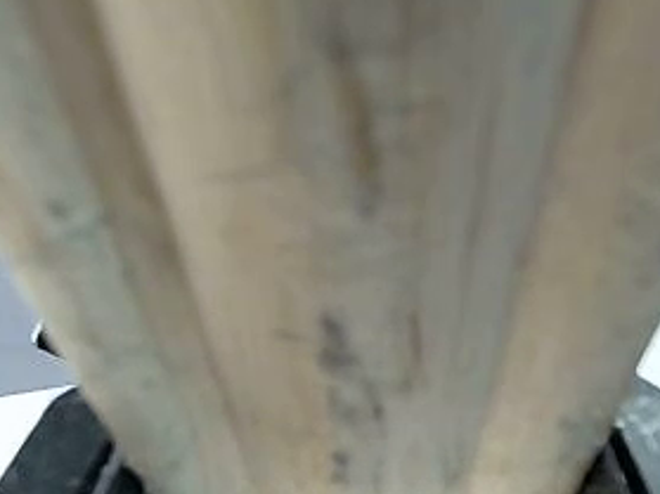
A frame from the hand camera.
(1) From this vantage point, how far off is the spot at pixel (34,164)? [centimetres]
Solution: 6.5 centimetres, roughly.
(2) what depth is the spot at pixel (405,419) at
[centimetres]
Solution: It's 6.1 centimetres away.
(3) What is the depth value of the spot at pixel (550,133)? [centimetres]
Solution: I'd estimate 6.1 centimetres.
(4) How far away does the spot at pixel (102,218) sit from the point where this was shot? [centimetres]
Solution: It's 6.5 centimetres away.
(5) How far off is the spot at pixel (50,121) from whoever took this picture? [centimetres]
Solution: Its depth is about 6.4 centimetres.
(6) Depth to the spot at pixel (337,445), please. [centimetres]
Solution: It's roughly 6.2 centimetres from the lens.
(7) For this image, determine the depth of the spot at pixel (561,221). [centimetres]
Solution: Looks like 6.2 centimetres.
